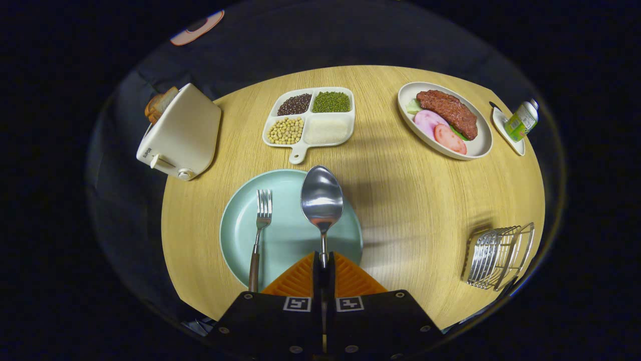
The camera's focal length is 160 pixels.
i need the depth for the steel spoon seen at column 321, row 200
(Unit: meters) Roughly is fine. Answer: That's 0.16 m.
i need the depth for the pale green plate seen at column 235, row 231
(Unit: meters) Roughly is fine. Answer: That's 0.22 m.
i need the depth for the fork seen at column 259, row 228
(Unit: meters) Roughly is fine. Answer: That's 0.22 m.
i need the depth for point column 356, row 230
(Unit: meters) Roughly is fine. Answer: That's 0.18 m.
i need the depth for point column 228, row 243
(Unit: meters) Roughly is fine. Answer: That's 0.21 m.
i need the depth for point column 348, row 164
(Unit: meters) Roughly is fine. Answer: That's 0.24 m.
